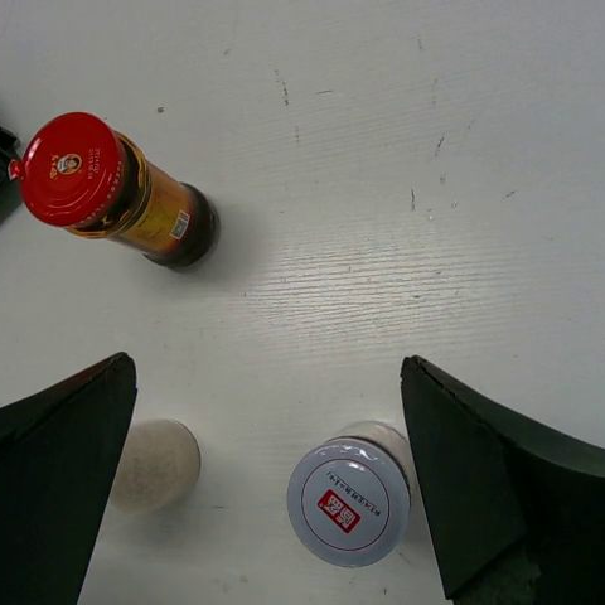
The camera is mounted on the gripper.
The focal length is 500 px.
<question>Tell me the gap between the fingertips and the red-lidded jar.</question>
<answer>Roughly 17.5 cm.</answer>
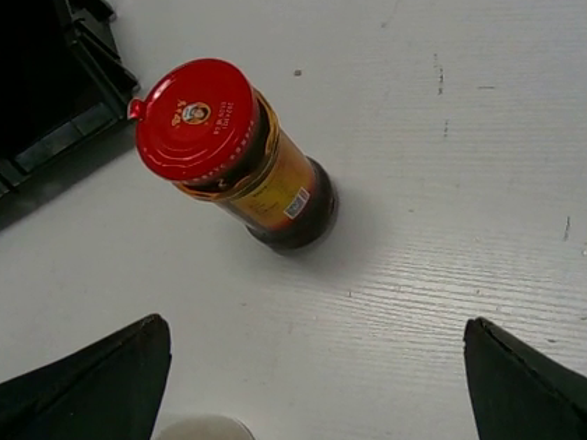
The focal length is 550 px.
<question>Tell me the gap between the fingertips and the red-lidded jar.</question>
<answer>Roughly 14.6 cm.</answer>
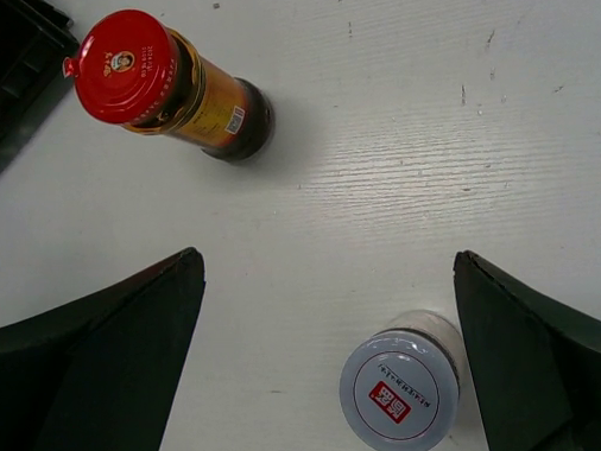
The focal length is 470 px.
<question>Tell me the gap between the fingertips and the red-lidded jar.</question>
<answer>Roughly 16.9 cm.</answer>
